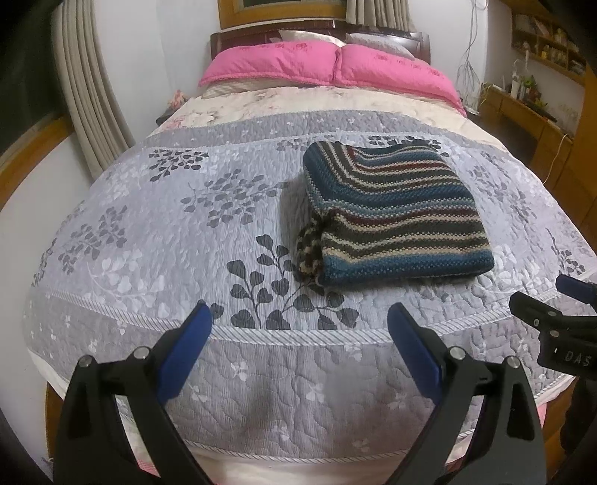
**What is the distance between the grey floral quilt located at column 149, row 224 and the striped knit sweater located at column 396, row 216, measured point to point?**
40.2 cm

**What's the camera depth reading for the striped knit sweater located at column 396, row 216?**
27.0 cm

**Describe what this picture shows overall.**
A bedroom is seen from the foot of a bed, which has a grey leaf-patterned cover, pink pillows and a folded striped knit item lying on top. Wooden furniture with small items stands on the right, and curtains hang by the windows. Black gripper arms with blue pads reach in from the bottom of the view.

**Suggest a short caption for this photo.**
Folded striped knit on a neatly made bed

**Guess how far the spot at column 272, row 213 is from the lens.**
36.3 cm

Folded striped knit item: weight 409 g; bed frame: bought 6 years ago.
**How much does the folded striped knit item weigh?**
The folded striped knit item weighs 409 g.

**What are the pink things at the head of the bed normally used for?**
Resting the head while sleeping

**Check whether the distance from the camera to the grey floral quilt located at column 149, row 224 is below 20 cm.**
no

